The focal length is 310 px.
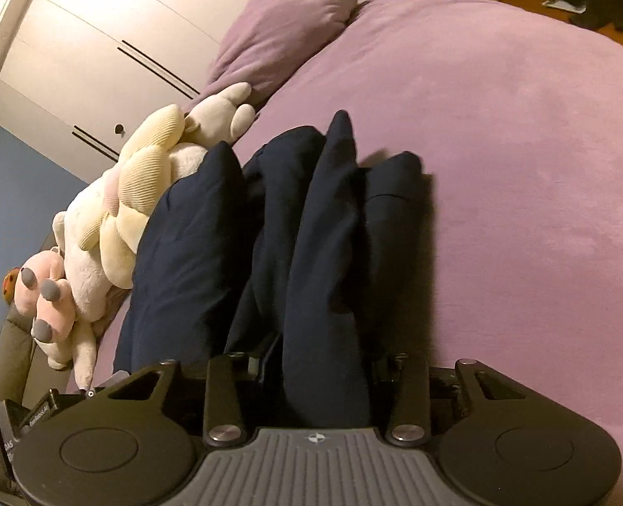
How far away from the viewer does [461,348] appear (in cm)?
13.5

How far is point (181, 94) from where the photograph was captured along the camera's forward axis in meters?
2.02

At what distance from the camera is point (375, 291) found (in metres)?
0.14

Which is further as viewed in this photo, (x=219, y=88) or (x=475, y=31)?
(x=219, y=88)

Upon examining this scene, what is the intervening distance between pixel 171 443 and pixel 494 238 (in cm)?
16.9

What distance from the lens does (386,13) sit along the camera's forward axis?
0.49 m

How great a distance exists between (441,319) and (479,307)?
22mm

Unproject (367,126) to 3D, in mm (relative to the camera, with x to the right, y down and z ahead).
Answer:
(58, -134, 305)

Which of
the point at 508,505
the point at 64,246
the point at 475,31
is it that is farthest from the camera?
the point at 64,246

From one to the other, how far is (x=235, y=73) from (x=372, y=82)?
1.751ft

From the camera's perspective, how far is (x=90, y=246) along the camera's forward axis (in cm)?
75.8

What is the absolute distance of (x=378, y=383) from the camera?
89 mm

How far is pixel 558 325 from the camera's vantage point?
10.3cm

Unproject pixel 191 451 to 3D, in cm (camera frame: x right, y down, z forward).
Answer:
(-2.3, 3.8, 4.7)

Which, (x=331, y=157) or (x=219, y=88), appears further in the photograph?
(x=219, y=88)

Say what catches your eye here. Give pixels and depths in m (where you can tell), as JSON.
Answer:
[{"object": "cream plush toy", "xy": [138, 196], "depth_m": 0.614}, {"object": "bed stand white wardrobe doors", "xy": [84, 63]}, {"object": "mauve pillow", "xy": [279, 34], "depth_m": 0.642}]

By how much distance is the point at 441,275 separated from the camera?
0.541 ft

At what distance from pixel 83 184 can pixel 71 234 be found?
1.98m
